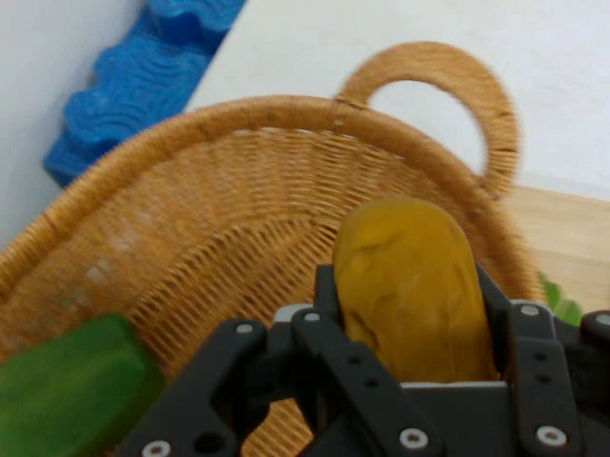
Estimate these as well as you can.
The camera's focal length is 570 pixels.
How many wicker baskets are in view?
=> There is one wicker basket in view.
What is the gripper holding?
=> The gripper is holding a rounded yellow-brown object that looks like a potato.
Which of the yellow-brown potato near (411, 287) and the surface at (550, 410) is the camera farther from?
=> The yellow-brown potato near (411, 287).
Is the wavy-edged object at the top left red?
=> No, the wavy-edged object at the top left is blue.
